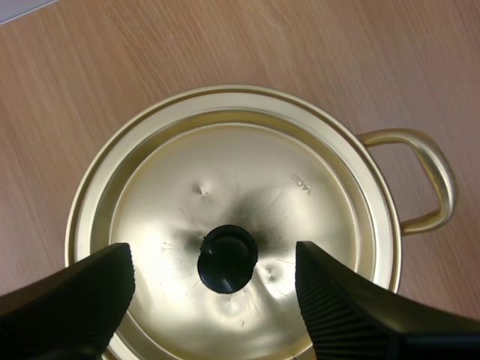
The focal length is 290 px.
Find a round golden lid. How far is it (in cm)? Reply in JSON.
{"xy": [249, 159], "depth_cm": 15.5}
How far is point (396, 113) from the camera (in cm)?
21.6
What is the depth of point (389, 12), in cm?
21.4
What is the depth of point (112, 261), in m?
0.104
